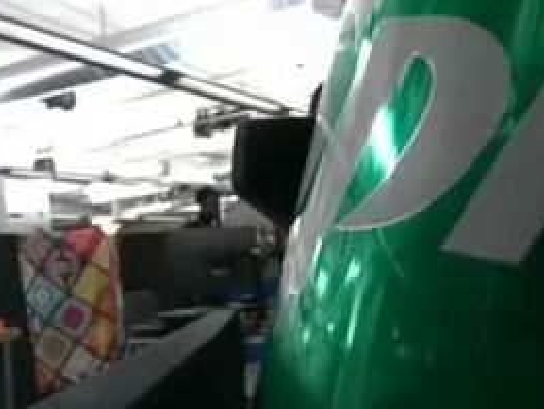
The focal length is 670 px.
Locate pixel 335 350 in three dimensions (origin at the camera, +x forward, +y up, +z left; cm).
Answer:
(8.0, -1.8, -0.8)

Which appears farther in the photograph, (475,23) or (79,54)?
(79,54)

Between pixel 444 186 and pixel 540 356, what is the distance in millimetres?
22

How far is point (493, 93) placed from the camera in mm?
72

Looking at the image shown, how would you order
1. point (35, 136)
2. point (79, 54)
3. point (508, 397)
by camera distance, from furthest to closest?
point (35, 136)
point (79, 54)
point (508, 397)

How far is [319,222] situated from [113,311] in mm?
5501

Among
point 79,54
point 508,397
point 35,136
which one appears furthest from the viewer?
point 35,136

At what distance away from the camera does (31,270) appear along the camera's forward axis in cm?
525.9

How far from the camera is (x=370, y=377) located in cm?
7.6

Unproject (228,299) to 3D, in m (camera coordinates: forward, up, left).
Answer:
(4.604, -0.638, 0.264)

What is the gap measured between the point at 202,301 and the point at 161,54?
159.8cm

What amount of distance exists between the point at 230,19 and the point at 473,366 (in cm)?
431.4

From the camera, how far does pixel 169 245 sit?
4.544 meters

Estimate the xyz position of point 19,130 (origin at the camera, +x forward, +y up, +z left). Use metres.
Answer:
(5.058, 0.504, 1.696)

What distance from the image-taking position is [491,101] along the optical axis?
0.235 ft

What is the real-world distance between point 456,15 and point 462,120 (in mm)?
13

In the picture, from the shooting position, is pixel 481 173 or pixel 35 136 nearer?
pixel 481 173

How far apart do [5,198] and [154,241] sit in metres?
1.156

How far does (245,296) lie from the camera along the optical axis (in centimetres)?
462.6

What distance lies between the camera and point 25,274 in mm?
5244

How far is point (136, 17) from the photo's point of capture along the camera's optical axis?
4256 millimetres

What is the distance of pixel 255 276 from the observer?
4651mm

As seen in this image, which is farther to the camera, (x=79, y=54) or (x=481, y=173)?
(x=79, y=54)
